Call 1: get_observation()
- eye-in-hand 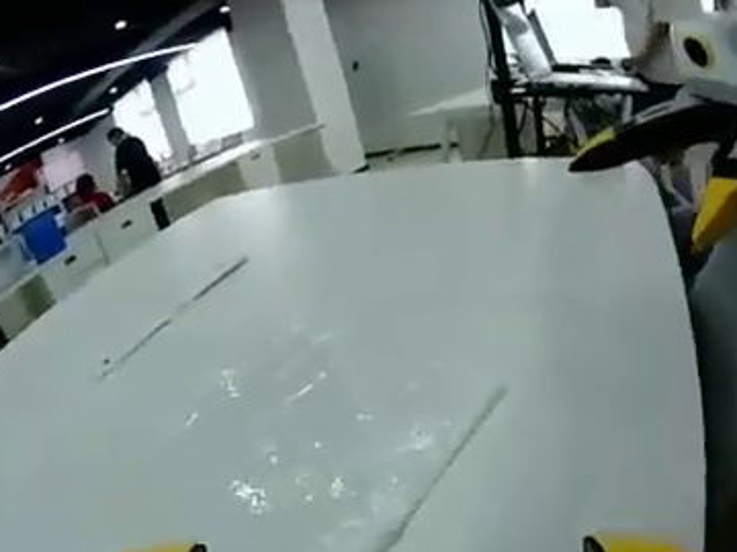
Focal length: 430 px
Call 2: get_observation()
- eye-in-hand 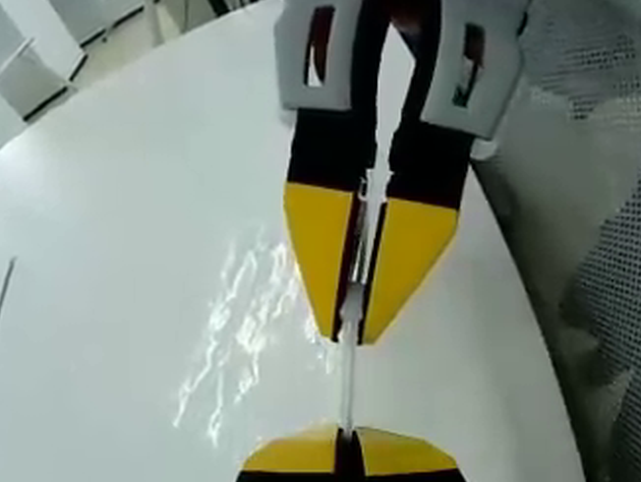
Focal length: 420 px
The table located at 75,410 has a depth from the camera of 30.0 centimetres.
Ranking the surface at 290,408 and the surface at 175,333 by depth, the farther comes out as the surface at 175,333.
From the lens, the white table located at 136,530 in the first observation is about 23.0 centimetres away.
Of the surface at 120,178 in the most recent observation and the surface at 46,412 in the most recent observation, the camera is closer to the surface at 46,412 in the most recent observation.
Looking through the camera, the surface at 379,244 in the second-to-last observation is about 56.3 centimetres away.
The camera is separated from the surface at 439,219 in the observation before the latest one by 58.9 centimetres.
